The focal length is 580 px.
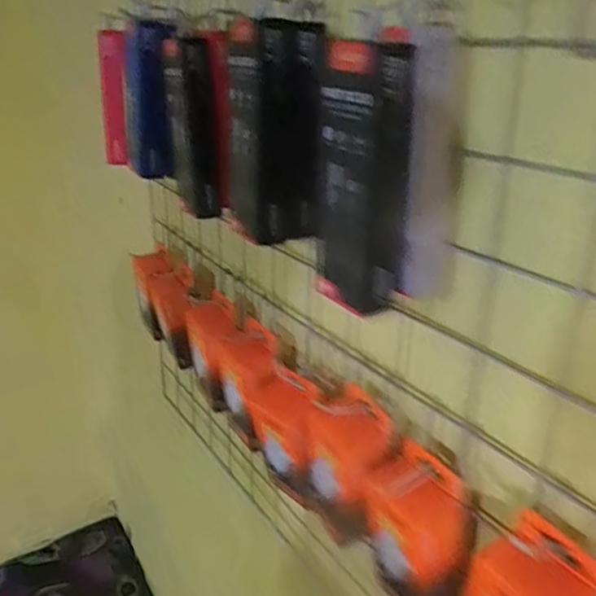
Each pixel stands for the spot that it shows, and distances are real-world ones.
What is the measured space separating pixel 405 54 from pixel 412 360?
0.209m

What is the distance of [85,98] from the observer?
564mm

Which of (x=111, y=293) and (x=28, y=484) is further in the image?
(x=28, y=484)

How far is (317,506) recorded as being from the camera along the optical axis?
0.494m

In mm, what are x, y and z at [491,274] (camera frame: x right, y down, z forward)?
(115, -14, 343)

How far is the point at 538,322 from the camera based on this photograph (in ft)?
1.039

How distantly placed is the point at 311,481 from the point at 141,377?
1.123 m

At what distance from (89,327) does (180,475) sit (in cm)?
57.6

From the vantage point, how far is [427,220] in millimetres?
340

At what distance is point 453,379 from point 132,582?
1.365 metres

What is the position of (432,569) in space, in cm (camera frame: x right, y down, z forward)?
(8.9, 17.9, 37.9)

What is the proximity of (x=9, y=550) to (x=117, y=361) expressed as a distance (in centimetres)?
58.1

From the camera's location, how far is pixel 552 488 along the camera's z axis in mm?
331

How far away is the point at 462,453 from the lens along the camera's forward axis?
388 millimetres

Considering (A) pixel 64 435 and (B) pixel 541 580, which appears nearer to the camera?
(B) pixel 541 580

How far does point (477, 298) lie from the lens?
35.7 cm

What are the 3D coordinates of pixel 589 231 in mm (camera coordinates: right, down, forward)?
(143, -33, 283)

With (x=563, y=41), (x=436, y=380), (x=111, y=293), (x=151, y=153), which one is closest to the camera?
(x=563, y=41)

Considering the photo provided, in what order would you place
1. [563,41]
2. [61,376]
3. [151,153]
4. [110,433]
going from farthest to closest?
[110,433] → [61,376] → [151,153] → [563,41]

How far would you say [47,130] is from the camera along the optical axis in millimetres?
676

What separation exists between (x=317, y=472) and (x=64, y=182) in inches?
24.63

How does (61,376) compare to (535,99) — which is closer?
(535,99)

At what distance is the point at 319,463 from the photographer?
0.454 meters
